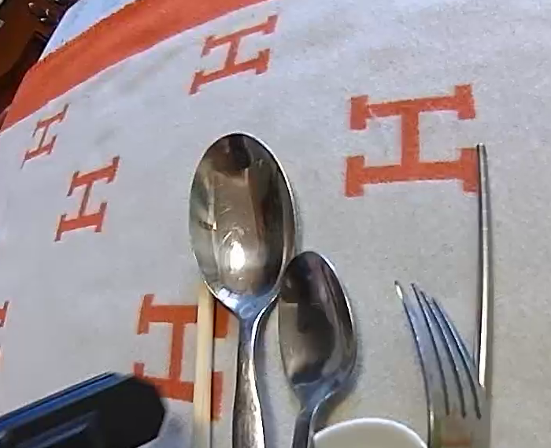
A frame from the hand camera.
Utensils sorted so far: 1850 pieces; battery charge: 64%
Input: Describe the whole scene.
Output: Two shiny metal spoons, a fork, a thin metal stick and a pale stick stand in front of a light grey cloth patterned with orange H shapes. A white rounded rim shows at the bottom edge, and a black part pokes in at the lower left. The cloth has an orange border near the top left.
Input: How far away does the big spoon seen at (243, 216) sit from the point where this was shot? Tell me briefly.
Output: About 16.2 cm from the camera.
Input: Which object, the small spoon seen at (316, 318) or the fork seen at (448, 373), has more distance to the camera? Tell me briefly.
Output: It's the small spoon.
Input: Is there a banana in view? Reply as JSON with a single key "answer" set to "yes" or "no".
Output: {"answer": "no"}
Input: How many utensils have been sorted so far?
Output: 1850 pieces
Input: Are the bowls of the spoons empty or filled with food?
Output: Empty
